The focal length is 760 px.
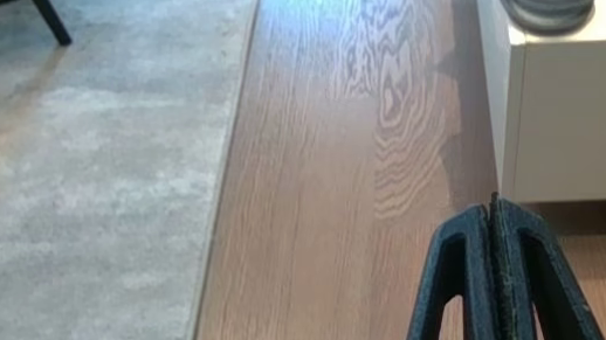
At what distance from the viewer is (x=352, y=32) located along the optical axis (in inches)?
64.00

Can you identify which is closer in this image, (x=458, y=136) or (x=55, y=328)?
(x=55, y=328)

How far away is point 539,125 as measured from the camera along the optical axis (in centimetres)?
99.5

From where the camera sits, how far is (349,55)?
157.3cm

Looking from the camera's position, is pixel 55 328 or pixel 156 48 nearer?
pixel 55 328

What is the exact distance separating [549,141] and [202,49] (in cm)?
84.7

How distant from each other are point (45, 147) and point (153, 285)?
1.355 feet

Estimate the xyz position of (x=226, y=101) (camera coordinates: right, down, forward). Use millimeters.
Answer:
(-144, -132, 1517)

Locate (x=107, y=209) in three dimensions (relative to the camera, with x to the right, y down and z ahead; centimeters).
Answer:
(-33.2, 7.0, 136.0)

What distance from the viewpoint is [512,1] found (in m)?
0.91

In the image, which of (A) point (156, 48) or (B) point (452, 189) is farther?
(A) point (156, 48)

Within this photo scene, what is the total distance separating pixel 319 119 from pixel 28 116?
1.842 ft

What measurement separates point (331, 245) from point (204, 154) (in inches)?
12.80

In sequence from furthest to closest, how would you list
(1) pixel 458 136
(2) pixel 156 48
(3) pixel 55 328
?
(2) pixel 156 48 > (1) pixel 458 136 > (3) pixel 55 328

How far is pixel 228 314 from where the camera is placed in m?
1.18

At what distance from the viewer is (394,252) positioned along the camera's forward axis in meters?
1.22

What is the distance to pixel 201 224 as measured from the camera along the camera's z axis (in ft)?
4.29

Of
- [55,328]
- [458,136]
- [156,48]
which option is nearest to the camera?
[55,328]

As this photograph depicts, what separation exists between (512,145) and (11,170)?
920 mm

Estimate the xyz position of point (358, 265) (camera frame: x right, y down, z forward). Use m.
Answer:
(0.088, 0.151, 1.207)

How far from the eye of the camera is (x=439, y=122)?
141.0 cm

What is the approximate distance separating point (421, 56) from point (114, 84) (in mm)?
613

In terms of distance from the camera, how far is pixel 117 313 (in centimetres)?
120.5
